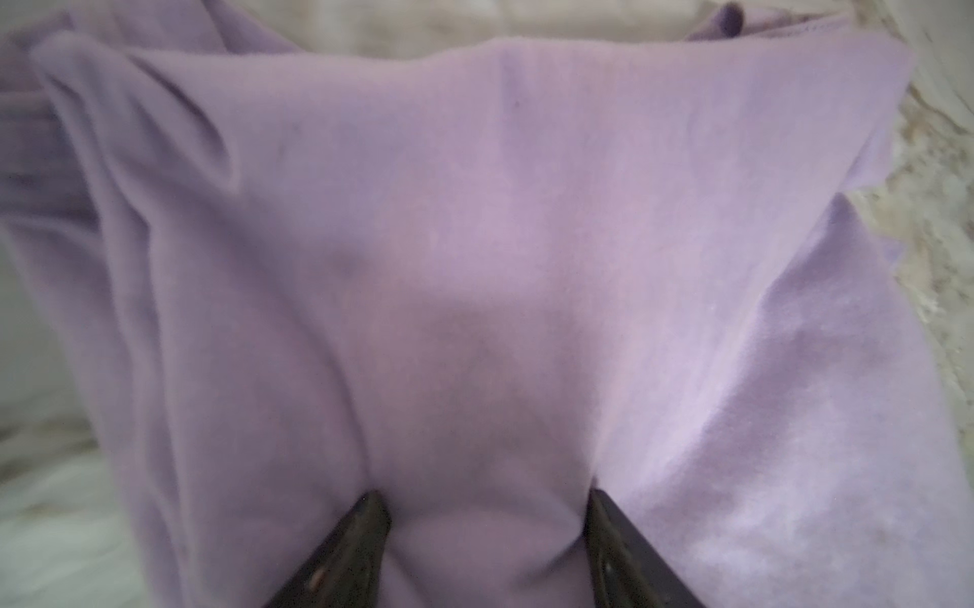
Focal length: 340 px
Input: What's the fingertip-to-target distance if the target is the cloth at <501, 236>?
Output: roughly 0.071 m
